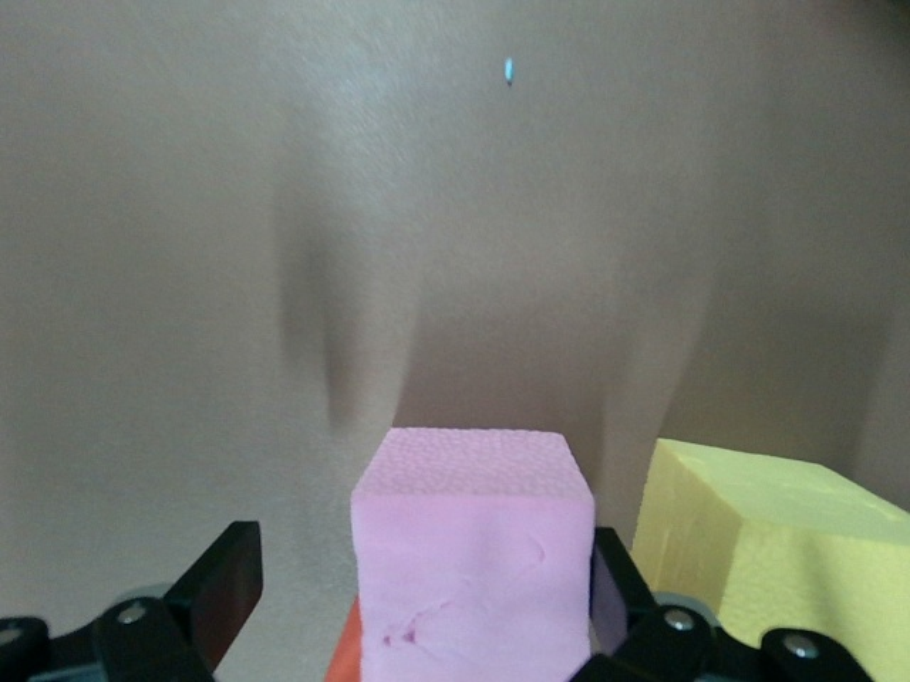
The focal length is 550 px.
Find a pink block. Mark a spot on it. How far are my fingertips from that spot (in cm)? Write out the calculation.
Where the fingertips would meet: pixel (424, 555), depth ≈ 16.4 cm
Pink block: pixel (472, 522), depth ≈ 13.2 cm
Forward = object depth − fingertip depth = 13.2 − 16.4 = -3.2 cm
Right of the fingertips ≈ 1.3 cm
Down from the fingertips ≈ -2.0 cm
Distance = √(forward² + right² + down²) = √((-3.2)² + 1.3² + (-2.0)²) = 4.0 cm
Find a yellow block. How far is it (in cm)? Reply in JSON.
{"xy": [775, 540], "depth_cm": 12.9}
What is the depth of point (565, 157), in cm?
17.4
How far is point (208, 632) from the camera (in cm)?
11.9
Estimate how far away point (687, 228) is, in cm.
17.6
